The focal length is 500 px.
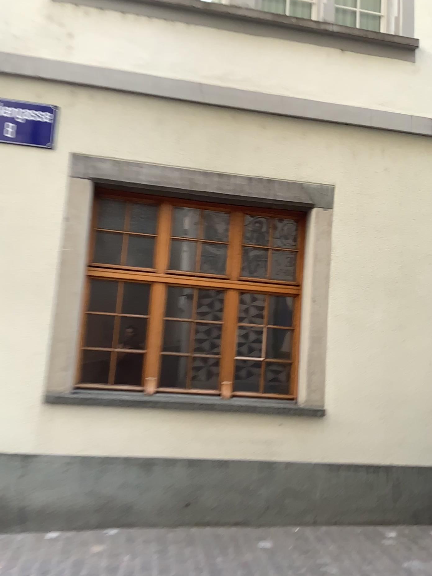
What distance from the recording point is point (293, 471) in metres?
4.40

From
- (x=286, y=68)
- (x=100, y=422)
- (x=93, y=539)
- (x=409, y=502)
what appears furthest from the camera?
(x=286, y=68)

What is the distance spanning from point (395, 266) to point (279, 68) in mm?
2244

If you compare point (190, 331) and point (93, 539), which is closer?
point (93, 539)

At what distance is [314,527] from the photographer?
4262mm

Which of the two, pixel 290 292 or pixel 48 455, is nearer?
pixel 48 455

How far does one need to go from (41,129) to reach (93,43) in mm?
931

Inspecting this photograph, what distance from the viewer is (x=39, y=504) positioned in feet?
13.2

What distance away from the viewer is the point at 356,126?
4871 mm

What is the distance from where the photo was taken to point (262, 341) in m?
4.75

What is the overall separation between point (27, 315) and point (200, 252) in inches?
63.8

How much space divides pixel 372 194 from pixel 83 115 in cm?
279

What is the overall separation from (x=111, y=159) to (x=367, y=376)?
3.03 metres

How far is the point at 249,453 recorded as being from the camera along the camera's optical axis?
172 inches

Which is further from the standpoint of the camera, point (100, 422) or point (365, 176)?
point (365, 176)

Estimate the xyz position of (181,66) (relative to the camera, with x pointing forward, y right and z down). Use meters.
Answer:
(4.57, -0.32, -2.03)

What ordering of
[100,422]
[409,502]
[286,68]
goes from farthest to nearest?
[286,68] → [409,502] → [100,422]

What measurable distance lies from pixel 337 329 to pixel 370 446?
1.09 m

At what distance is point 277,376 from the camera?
471cm

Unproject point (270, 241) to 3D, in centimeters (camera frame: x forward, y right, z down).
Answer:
(490, 53, -46)

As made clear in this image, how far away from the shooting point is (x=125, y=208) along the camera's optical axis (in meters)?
4.64

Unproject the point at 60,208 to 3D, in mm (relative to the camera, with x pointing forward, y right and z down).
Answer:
(4309, -1339, -684)

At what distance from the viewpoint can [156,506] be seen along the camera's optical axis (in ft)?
13.6
